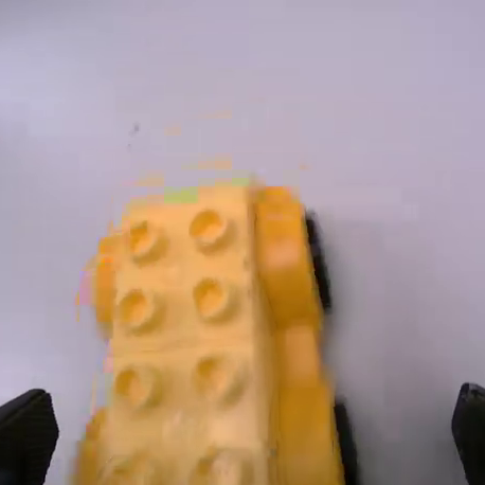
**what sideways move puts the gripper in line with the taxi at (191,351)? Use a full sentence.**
With respect to the gripper tips, the lateral displacement of the taxi at (191,351) is 1.2 centimetres left.

